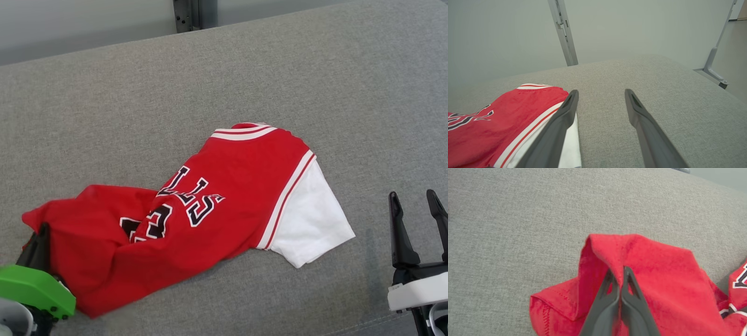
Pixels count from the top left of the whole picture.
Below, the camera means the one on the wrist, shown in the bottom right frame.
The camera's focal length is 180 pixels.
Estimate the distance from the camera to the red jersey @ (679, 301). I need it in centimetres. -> 11.8cm
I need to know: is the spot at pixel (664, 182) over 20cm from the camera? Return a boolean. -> true
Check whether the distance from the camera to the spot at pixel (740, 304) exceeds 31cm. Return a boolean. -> false
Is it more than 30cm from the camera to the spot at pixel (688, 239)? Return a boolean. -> false
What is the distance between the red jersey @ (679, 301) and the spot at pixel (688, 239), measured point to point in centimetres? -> 13.8cm
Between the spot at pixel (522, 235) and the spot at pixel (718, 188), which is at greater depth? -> the spot at pixel (718, 188)
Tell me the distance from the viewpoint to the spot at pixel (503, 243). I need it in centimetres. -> 17.6cm
